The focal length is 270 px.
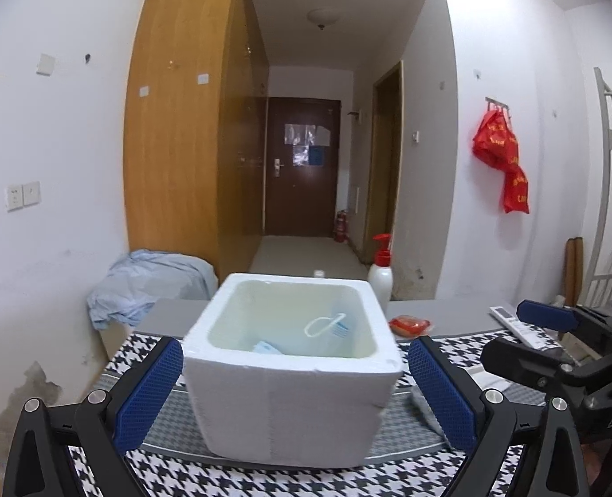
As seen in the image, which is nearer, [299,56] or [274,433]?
[274,433]

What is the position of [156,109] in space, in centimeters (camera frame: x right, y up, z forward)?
(-81.2, 77.6, 119.8)

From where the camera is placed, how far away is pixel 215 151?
4.273 ft

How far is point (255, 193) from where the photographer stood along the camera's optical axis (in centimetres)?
293.1

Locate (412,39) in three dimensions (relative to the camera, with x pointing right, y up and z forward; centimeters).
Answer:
(84.4, 162.8, 154.0)

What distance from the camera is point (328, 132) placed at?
3.668 m

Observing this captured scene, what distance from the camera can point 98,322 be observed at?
94.6 cm

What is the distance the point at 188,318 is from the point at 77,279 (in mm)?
905

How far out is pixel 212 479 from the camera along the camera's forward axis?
0.201 meters

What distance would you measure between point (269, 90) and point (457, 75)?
300.2 cm

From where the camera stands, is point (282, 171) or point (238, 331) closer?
point (238, 331)

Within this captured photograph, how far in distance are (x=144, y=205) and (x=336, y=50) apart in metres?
2.896

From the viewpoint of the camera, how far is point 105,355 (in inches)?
42.92

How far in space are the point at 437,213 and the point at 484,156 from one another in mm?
466

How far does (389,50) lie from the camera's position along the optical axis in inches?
79.71

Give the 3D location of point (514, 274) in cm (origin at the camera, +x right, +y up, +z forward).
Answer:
(144.9, -16.1, 148.5)

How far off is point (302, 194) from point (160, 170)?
2.734 meters

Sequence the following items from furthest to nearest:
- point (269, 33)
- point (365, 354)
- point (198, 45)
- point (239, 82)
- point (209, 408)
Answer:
point (269, 33)
point (239, 82)
point (198, 45)
point (365, 354)
point (209, 408)

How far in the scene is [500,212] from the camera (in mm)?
1355

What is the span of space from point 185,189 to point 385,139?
2123mm

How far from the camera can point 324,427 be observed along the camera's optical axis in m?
0.203

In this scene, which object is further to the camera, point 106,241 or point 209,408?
point 106,241

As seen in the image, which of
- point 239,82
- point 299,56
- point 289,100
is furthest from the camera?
point 289,100
